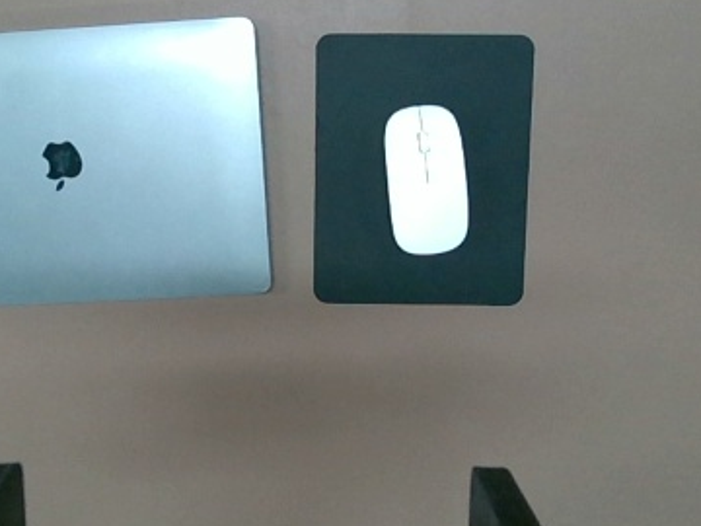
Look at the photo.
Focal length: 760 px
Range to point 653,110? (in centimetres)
57.6 cm

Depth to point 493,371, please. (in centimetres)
61.8 cm

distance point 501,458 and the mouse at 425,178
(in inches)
9.4 in

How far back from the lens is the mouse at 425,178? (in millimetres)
576 mm

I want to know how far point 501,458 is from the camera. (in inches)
25.0 in

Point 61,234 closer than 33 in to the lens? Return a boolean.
true

